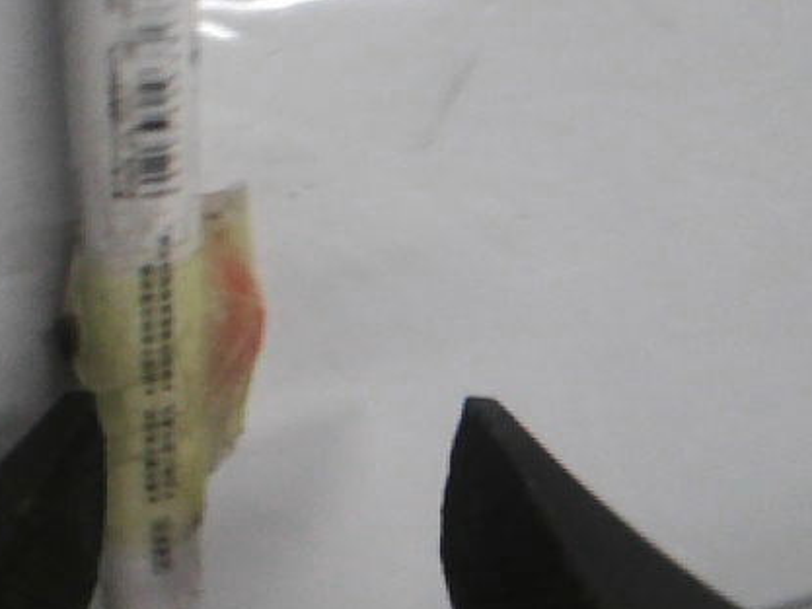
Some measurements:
Q1. Where in the image can you see the marker?
A1. <135, 251>

